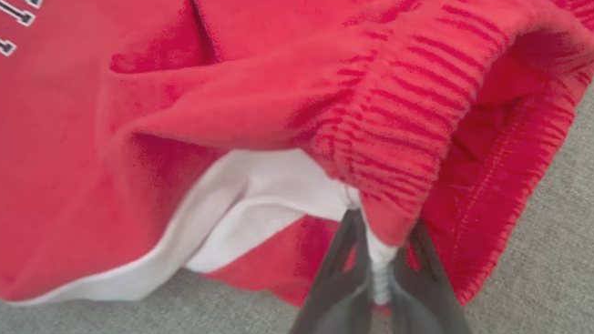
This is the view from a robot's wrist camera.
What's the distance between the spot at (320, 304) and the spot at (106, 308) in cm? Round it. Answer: 9 cm.
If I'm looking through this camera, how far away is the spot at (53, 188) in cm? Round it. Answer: 16 cm.
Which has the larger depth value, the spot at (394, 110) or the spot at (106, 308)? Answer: The spot at (106, 308).
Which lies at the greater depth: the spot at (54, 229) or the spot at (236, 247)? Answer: The spot at (54, 229).
